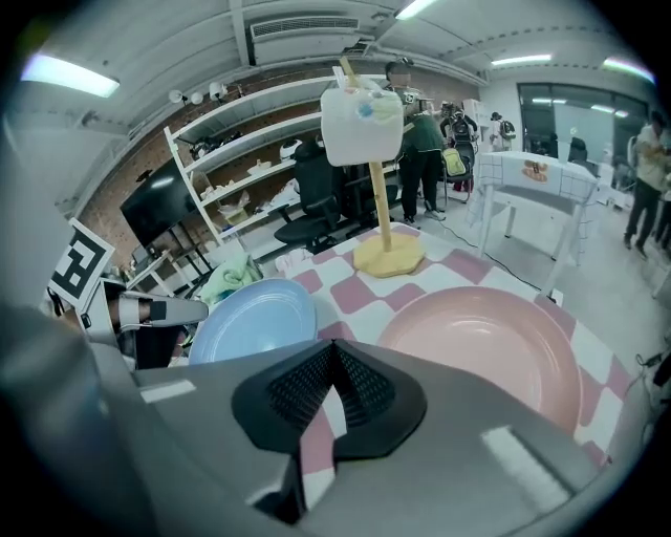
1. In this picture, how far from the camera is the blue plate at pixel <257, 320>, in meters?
0.284 m
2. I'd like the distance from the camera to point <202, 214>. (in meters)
1.405 m
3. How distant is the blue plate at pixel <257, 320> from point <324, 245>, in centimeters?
132.5 cm
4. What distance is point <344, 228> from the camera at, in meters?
2.057 m
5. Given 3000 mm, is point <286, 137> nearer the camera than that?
yep
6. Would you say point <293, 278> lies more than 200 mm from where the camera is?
yep
